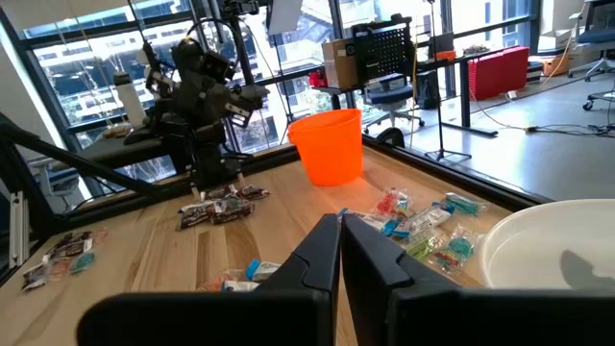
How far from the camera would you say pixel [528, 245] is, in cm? Roughly 21.0 cm
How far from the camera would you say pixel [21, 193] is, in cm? Roughly 61.8 cm
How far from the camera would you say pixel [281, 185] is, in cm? Roughly 65.6 cm
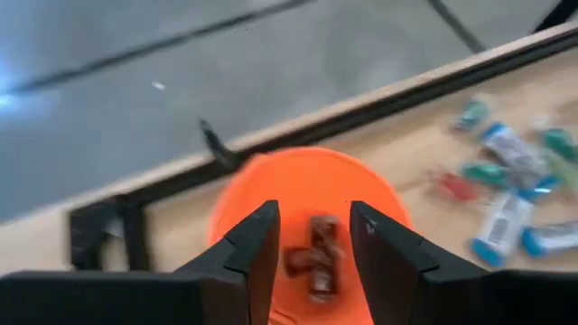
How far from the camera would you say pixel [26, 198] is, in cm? Roughly 134.1 cm
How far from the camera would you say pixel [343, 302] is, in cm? Roughly 28.0 cm
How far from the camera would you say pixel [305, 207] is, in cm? Roughly 28.7 cm
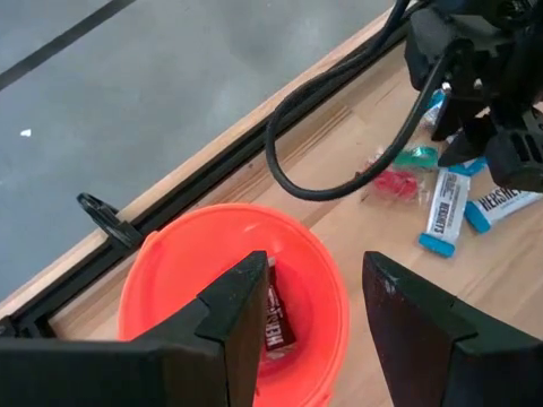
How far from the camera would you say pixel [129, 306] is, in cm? Roughly 24.8 cm
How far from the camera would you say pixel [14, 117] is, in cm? Roughly 150.1 cm
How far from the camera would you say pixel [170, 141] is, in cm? Roughly 139.1 cm
